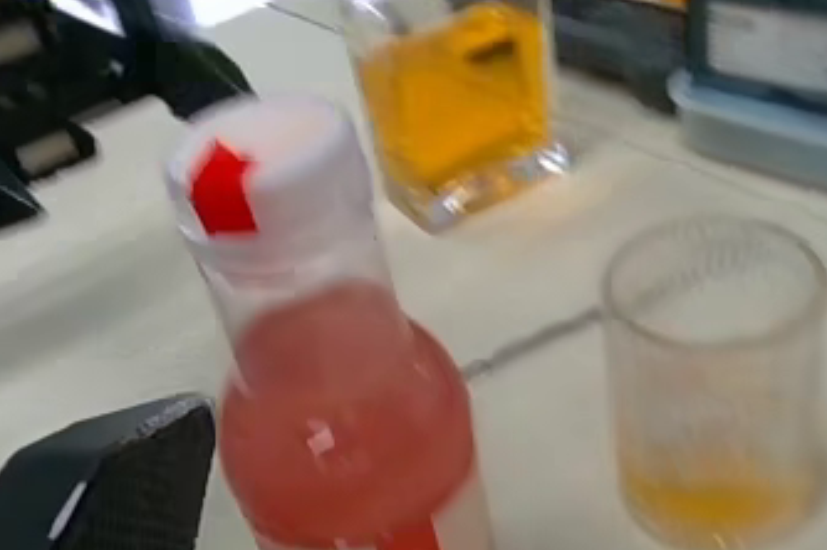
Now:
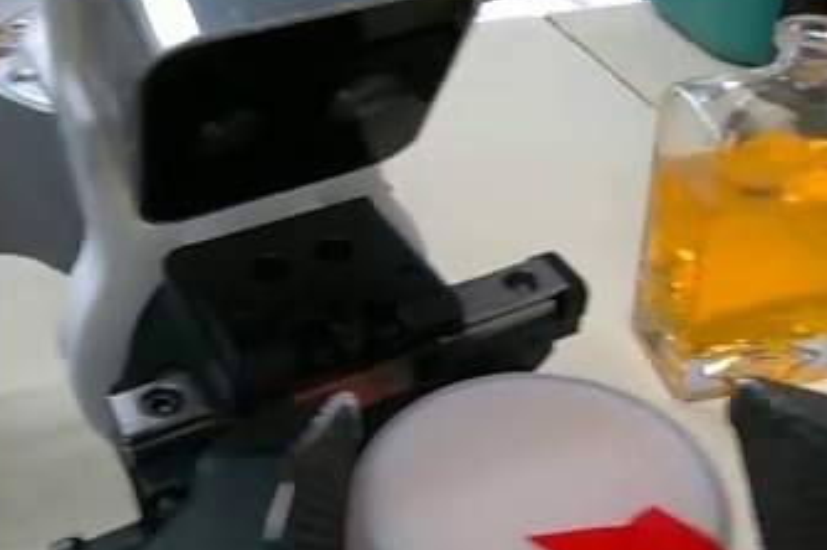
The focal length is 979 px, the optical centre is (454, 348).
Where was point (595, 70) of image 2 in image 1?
[315, 31]
